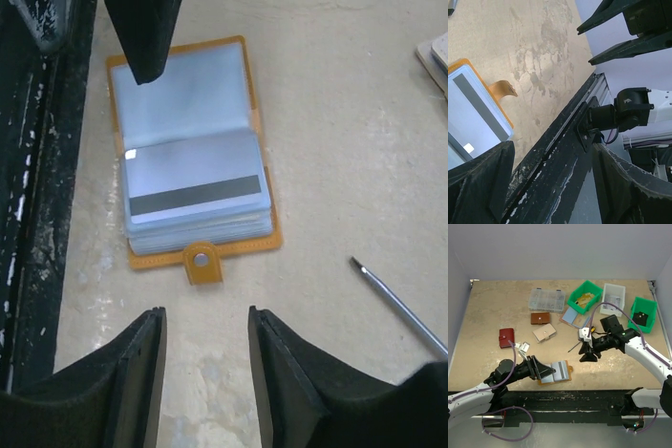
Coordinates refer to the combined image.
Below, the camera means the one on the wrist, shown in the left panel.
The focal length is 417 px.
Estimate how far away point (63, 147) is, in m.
0.310
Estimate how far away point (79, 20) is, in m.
0.334
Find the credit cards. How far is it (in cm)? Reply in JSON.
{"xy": [195, 188], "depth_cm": 27.1}
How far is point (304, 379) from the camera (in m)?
0.079
